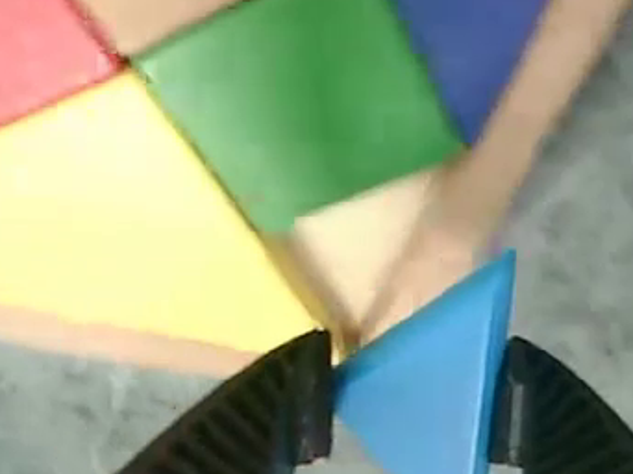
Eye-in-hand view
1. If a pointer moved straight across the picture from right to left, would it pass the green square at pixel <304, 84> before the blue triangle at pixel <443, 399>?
no
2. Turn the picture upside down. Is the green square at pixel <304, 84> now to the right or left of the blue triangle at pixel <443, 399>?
right
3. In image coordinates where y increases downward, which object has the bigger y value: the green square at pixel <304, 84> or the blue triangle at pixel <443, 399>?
the blue triangle
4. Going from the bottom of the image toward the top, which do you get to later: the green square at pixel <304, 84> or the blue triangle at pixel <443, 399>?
the green square
